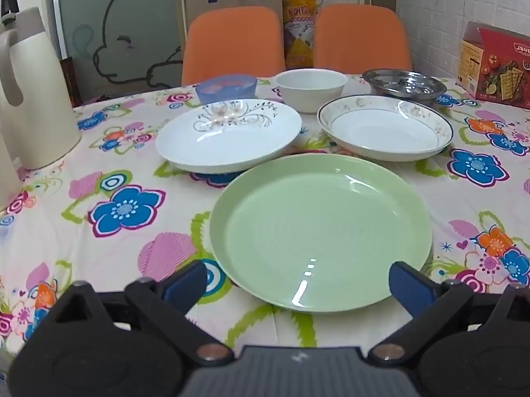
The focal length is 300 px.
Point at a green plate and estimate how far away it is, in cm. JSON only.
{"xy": [309, 233], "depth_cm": 25.0}
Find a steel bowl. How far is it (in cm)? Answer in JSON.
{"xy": [381, 77], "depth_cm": 50.1}
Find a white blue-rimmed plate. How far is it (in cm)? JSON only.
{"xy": [233, 135], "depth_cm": 39.0}
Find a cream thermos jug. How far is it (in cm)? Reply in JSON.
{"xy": [54, 135], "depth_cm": 34.8}
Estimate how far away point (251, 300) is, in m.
0.198
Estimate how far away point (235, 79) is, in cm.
48.1
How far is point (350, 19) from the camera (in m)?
0.947
